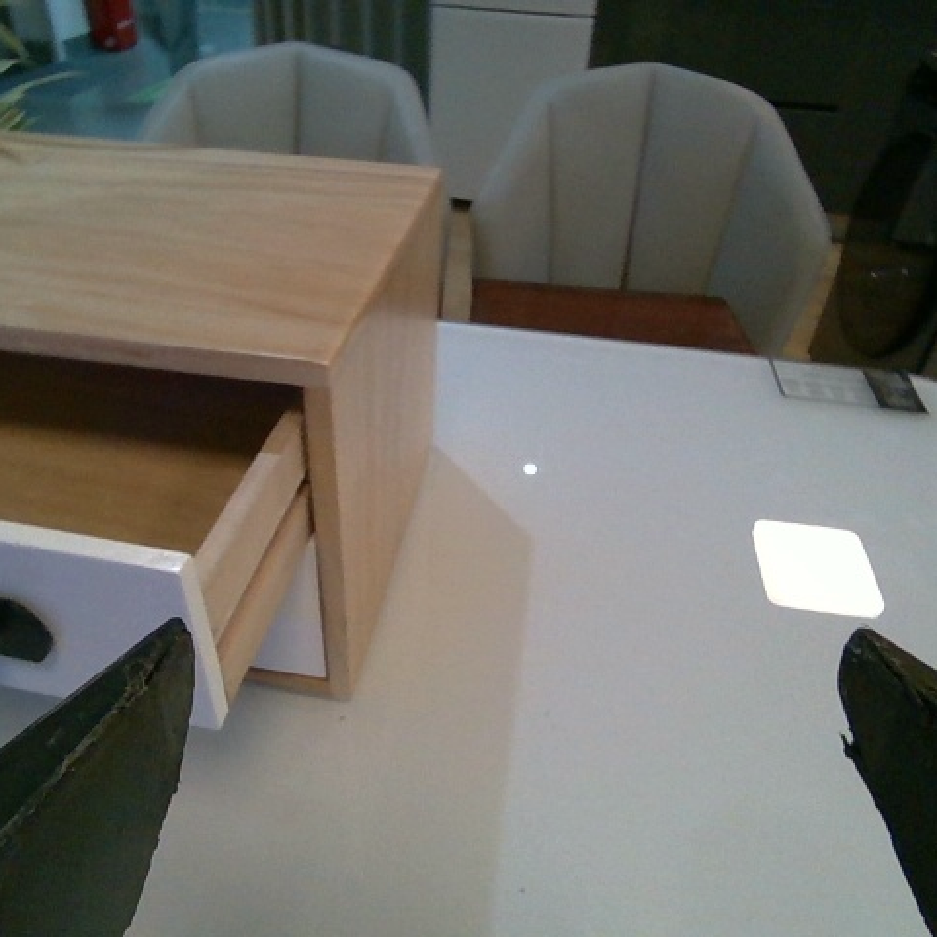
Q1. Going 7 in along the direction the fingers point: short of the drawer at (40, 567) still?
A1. No.

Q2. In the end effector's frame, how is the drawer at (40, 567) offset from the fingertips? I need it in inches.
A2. Left 5.2 in, down 2.8 in and forward 4.5 in.

